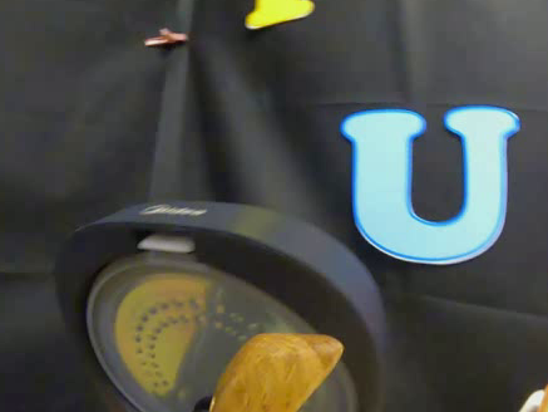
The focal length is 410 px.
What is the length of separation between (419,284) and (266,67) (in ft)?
2.185

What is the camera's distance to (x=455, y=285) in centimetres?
66.1

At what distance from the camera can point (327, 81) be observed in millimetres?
855

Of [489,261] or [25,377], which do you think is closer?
[489,261]

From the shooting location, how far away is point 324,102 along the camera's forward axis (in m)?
0.856

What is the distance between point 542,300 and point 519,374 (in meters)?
0.152

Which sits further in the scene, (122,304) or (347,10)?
(347,10)

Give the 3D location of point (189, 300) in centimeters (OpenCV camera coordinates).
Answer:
(-4.6, 5.8, 21.2)

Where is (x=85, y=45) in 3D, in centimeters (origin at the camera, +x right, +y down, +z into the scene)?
(-46.8, -48.9, 89.7)

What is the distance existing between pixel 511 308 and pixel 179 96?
0.972m

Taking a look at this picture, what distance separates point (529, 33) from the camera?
1.994 ft

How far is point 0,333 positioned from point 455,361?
40.97 inches

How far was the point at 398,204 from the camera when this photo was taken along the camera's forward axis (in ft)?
2.433

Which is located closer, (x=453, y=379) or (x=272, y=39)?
(x=453, y=379)

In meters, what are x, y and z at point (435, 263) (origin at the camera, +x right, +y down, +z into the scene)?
(0.297, 0.110, 0.689)

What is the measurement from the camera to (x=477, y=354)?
24.14 inches

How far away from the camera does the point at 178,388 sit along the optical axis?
0.252 m

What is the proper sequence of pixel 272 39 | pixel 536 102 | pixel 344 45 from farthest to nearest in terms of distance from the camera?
1. pixel 272 39
2. pixel 344 45
3. pixel 536 102

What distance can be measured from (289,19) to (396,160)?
492 millimetres

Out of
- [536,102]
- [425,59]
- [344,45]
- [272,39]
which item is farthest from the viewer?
[272,39]

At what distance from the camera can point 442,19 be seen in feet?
2.344

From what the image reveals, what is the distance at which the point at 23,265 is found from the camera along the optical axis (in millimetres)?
816

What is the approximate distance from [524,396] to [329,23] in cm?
96.5
